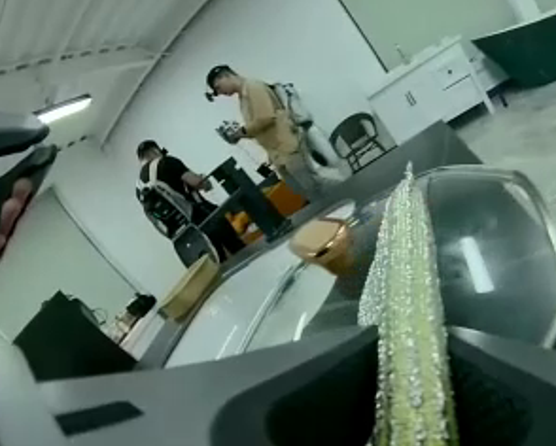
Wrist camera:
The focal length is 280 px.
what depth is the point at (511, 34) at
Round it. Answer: 143 centimeters
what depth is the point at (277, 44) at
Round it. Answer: 299 centimeters
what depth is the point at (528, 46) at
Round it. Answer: 140 centimeters
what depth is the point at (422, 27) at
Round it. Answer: 228 centimeters
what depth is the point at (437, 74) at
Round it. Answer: 199 centimeters
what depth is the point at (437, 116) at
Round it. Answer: 218 centimeters
